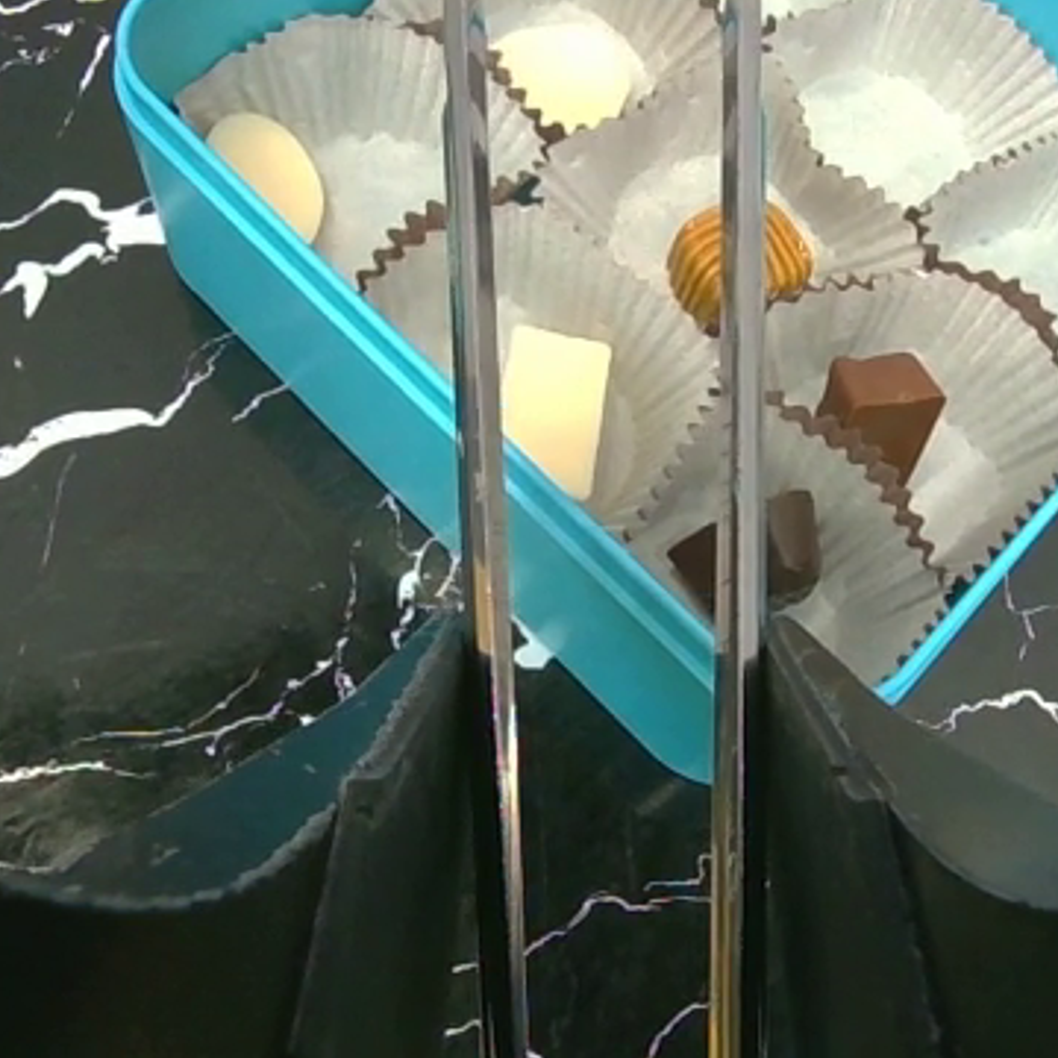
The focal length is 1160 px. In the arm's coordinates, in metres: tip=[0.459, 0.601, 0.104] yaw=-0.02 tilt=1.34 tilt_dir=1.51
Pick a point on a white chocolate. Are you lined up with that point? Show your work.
White chocolate: at (257, 148)
Spot straight below the gripper: (543, 782)
Error right in the picture ≈ -0.069 m
Error up in the picture ≈ 0.129 m
Picture right, in the arm's axes = (cos(yaw), sin(yaw)) = (cos(-0.02), sin(-0.02)) = (1.000, -0.020)
Picture up, in the arm's axes = (-sin(yaw), cos(yaw)) = (0.020, 1.000)
Move = error right · picture right + error up · picture up = -0.069 · (1.000, -0.020) + 0.129 · (0.020, 1.000) = (-0.066, 0.130) m
New position = tip + move = (0.459, 0.601) + (-0.066, 0.130) = (0.393, 0.731) m
Length of the move = √((-0.066)² + 0.130²) = 0.146 m
Lined up (within 0.02 m)? 0.146 ≥ 0.02, so no
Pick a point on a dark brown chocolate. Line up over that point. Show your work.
Dark brown chocolate: at (886, 398)
Spot straight below the gripper: (543, 782)
Error right in the picture ≈ 0.061 m
Error up in the picture ≈ 0.067 m
Picture right, in the arm's axes = (cos(yaw), sin(yaw)) = (cos(-0.02), sin(-0.02)) = (1.000, -0.020)
Picture up, in the arm's axes = (-sin(yaw), cos(yaw)) = (0.020, 1.000)
Move = error right · picture right + error up · picture up = 0.061 · (1.000, -0.020) + 0.067 · (0.020, 1.000) = (0.062, 0.066) m
New position = tip + move = (0.459, 0.601) + (0.062, 0.066) = (0.521, 0.667) m
Length of the move = √(0.062² + 0.066²) = 0.091 m
Lined up to begin with (within 0.02 m)? 0.091 ≥ 0.02, so no
